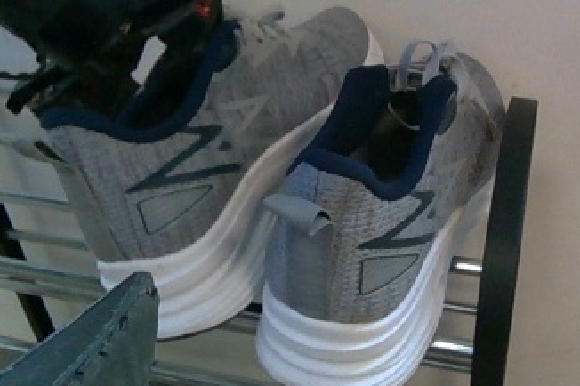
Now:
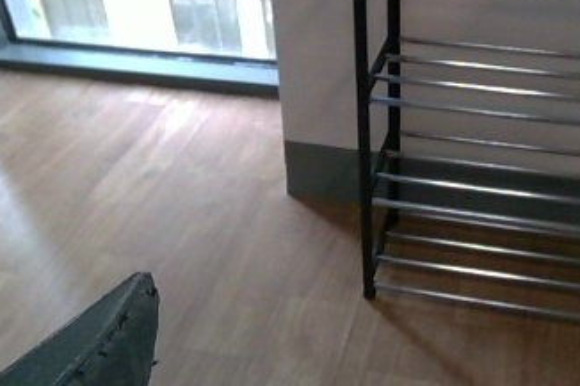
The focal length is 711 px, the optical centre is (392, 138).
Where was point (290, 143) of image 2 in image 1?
hidden
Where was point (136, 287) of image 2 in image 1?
on the gripper
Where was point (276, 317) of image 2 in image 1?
hidden
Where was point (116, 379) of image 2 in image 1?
on the gripper
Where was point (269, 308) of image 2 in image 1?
hidden
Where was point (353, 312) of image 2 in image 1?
hidden
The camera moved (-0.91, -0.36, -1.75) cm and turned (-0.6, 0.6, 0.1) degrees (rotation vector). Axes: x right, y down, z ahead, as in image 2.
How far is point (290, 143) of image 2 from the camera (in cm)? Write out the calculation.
In image 1: hidden, so can't triangulate
Depth ≈ 117.5 cm
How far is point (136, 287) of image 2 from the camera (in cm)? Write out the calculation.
In image 1: it moves with the camera, so can't triangulate
Depth ≈ 9.4 cm
